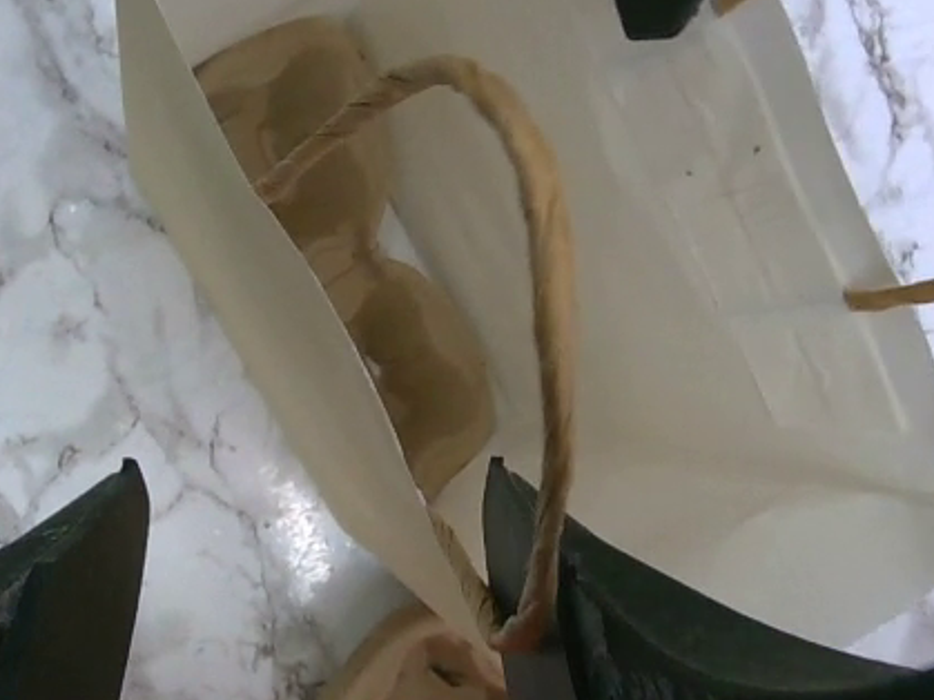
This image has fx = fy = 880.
Query: Estimate the left/right move needed to align the gripper with the paper bag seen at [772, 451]. (in millimetres)
Result: right by 136
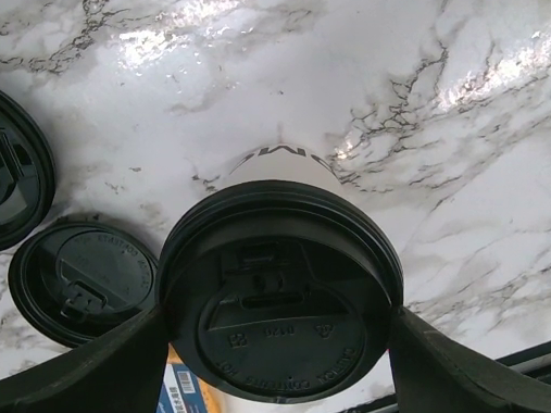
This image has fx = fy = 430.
Query: Estimate the left/right move needed to align the gripper with the black lid seen at [1, 174]. (in millimetres)
Result: left by 147
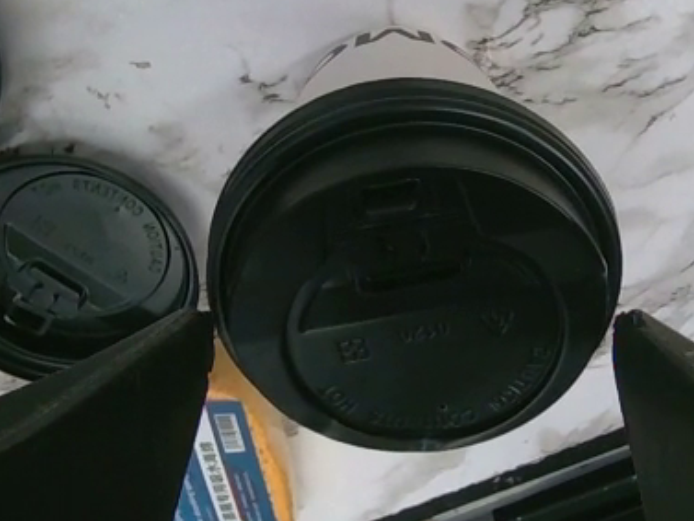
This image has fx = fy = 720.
Query: Estimate the left/right move needed to align the gripper with the black lid seen at [45, 256]. (in millimetres)
Result: left by 137
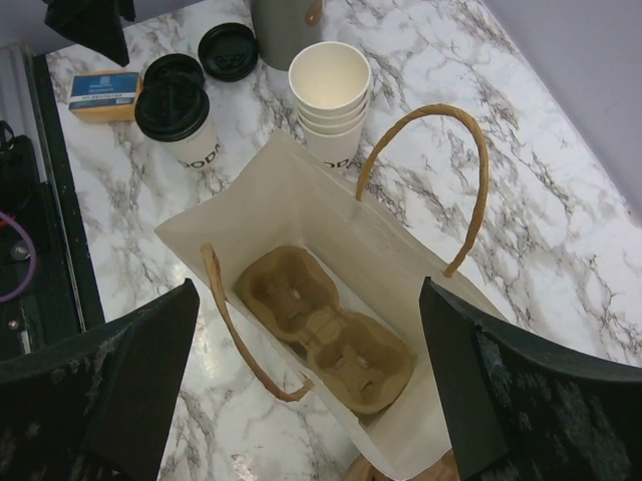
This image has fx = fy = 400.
Query: Estimate the left/right move needed to align the gripper with the paper bag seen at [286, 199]. (in millimetres)
Result: left by 27
